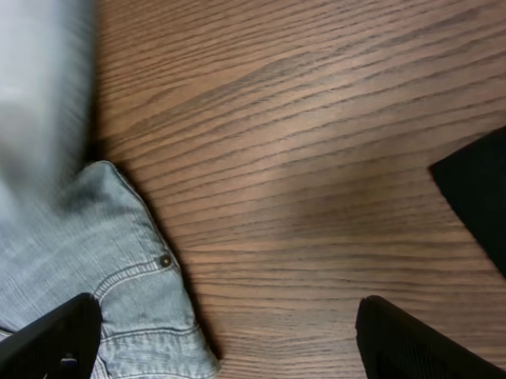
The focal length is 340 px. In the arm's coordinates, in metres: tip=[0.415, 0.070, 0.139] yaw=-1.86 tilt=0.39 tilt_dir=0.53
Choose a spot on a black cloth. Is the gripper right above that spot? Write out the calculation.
Black cloth: at (501, 179)
Going straight down, the gripper lands at: (291, 205)
Error right in the image ≈ 0.117 m
Error up in the image ≈ 0.025 m
Image right, in the arm's axes = (cos(yaw), sin(yaw)) = (cos(-1.86), sin(-1.86)) = (-0.285, -0.958)
Image up, in the arm's axes = (-sin(yaw), cos(yaw)) = (0.958, -0.285)
Move = error right × image right + error up × image up = 0.117 × (-0.285, -0.958) + 0.025 × (0.958, -0.285) = (-0.009, -0.119) m
New position = tip + move = (0.415, 0.070) + (-0.009, -0.119) = (0.406, -0.049) m
Distance to move = √((-0.009)² + (-0.119)²) = 0.119 m
Lined up (within 0.02 m)? 0.119 ≥ 0.02, so no
